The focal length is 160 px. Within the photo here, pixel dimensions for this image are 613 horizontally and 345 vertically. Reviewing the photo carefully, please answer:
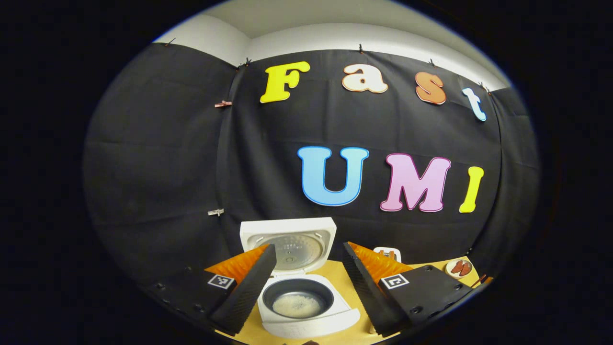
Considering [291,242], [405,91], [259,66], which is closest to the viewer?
[291,242]

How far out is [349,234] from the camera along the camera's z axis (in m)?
0.672

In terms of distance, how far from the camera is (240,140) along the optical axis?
777 millimetres

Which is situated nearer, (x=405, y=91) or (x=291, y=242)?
(x=291, y=242)

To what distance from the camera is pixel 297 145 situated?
28.74 inches

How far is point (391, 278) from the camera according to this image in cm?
6.6

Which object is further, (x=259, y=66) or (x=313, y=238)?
(x=259, y=66)

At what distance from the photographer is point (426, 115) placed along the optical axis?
510 millimetres

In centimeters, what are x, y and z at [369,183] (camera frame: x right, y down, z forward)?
(27.8, 3.9, 64.2)

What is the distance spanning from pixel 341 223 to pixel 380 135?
1.619 ft

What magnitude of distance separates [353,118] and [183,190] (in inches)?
36.17

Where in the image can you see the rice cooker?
[306, 306]

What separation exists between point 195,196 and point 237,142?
0.421 meters

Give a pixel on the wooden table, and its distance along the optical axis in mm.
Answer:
(345, 282), 486 mm

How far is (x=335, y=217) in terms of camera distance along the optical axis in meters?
0.695

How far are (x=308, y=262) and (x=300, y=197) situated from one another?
395mm

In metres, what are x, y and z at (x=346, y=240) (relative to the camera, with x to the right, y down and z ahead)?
(0.192, 0.362, 0.676)

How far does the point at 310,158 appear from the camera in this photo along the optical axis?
71.5cm

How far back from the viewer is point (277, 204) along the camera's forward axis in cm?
75.0
